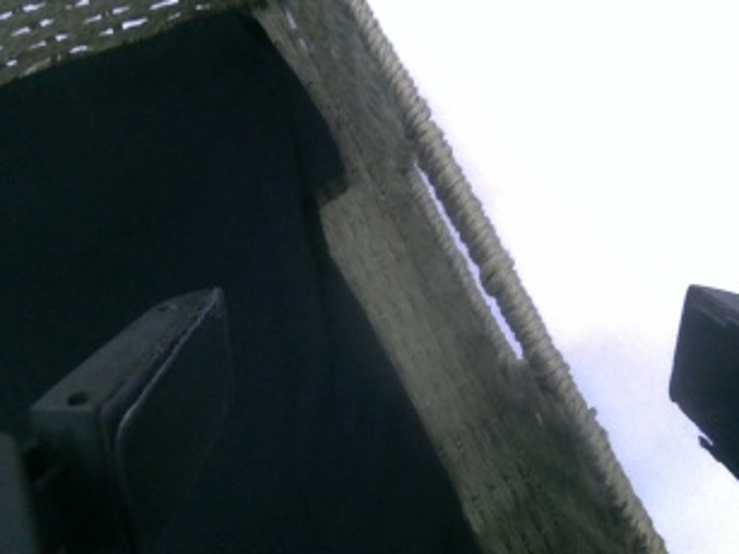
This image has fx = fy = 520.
more distant: point (304, 20) or point (222, 376): Point (304, 20)
more distant: point (244, 181) or point (85, 403): Point (244, 181)
more distant: point (63, 540) or point (706, 531): Point (706, 531)
estimated depth of the white table at (670, 136): 0.285 m
estimated depth of point (148, 222): 0.255 m
true distance point (148, 222) to point (63, 540): 0.210 m
3D dist point (222, 376) to the white table at (670, 136): 0.291 m
